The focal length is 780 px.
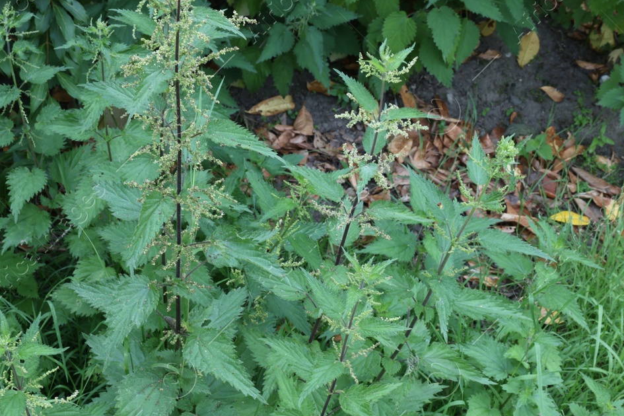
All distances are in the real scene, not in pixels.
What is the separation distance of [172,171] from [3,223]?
120cm

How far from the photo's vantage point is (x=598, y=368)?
9.20 ft

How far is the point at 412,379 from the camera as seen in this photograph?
2159 mm

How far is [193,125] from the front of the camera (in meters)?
1.71

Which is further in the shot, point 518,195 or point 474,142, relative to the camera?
point 518,195

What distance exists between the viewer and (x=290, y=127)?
12.3 feet

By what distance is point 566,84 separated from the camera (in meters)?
4.04

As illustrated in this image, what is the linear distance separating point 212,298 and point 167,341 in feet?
0.71

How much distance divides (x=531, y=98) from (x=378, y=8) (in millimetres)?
993

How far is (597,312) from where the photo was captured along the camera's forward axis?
293 cm

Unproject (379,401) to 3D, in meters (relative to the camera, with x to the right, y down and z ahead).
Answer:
(0.18, 0.51, 2.04)

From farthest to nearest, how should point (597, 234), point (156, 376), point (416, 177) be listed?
point (597, 234), point (416, 177), point (156, 376)

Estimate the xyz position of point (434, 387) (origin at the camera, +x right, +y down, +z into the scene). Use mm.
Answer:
(341, 500, 2141)

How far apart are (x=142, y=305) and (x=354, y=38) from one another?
2276mm

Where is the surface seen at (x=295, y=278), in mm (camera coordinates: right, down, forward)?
(-42, 181, 1989)

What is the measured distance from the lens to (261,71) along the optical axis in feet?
11.8

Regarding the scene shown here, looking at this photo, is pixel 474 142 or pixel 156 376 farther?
pixel 474 142

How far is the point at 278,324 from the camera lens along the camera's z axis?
8.98 feet

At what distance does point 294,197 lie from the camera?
2.34m

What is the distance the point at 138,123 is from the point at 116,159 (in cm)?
13

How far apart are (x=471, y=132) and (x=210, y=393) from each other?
2.31m

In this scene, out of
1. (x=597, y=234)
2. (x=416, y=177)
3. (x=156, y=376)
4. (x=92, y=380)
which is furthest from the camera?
(x=597, y=234)

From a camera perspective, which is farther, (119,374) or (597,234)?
(597,234)
